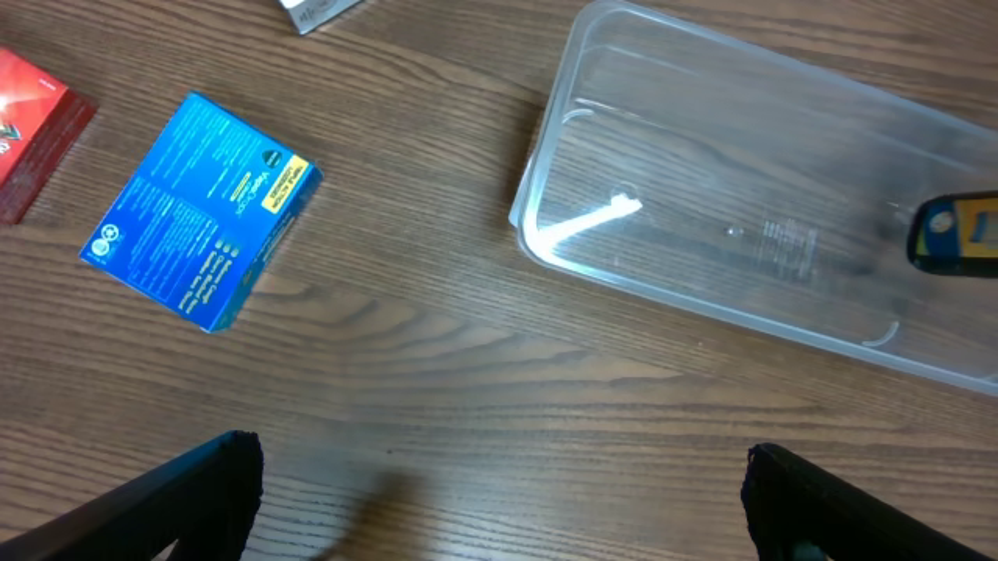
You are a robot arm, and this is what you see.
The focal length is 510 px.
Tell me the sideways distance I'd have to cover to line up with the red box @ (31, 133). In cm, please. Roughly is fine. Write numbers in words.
left twenty-five centimetres
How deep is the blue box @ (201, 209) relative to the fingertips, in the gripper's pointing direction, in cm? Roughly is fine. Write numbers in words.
twenty centimetres
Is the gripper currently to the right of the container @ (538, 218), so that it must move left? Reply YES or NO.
NO
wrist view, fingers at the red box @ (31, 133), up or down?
up
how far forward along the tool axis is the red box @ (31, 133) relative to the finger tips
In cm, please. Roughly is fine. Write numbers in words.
twenty-one centimetres
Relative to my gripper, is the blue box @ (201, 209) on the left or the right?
left
